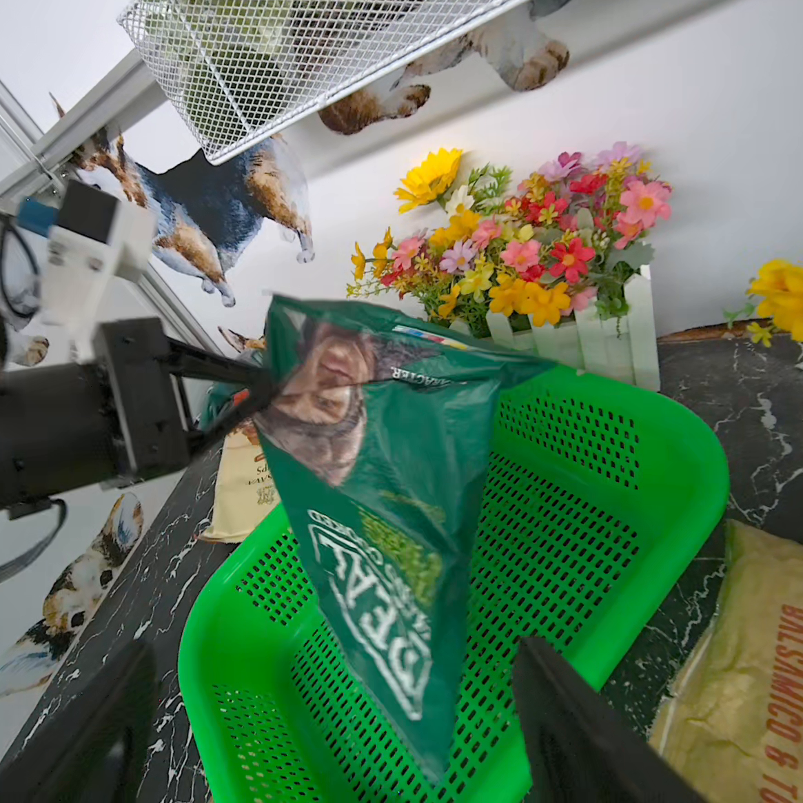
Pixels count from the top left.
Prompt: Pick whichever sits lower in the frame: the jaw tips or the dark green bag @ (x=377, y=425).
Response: the jaw tips

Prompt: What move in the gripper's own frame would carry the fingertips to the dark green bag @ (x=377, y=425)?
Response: 20 mm to the right, 37 mm down, 153 mm forward

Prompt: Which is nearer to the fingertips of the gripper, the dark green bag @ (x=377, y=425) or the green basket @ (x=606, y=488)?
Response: dark green bag

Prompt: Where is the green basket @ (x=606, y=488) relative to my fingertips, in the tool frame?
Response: 220 mm to the right, 146 mm down, 248 mm forward

